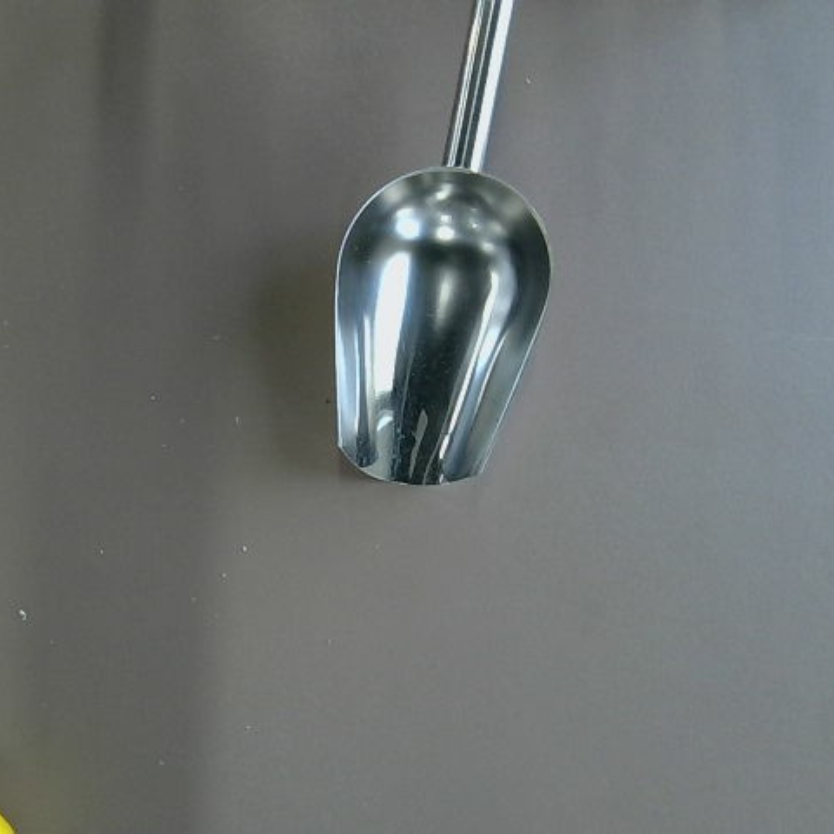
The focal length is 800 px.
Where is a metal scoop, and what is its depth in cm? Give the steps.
Position in the image: (442, 270)
Edge pixels: (344, 242), (546, 242)
Apparent span = 546 − 344 = 202 px
Physical span ≈ 8.9 cm
Distance from the camera = focal length × physical span / apparent span = 800 × 8.9 / 202 = 35.2 cm
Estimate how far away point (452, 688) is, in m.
0.391
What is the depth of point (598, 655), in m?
0.391
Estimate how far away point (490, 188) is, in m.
0.355
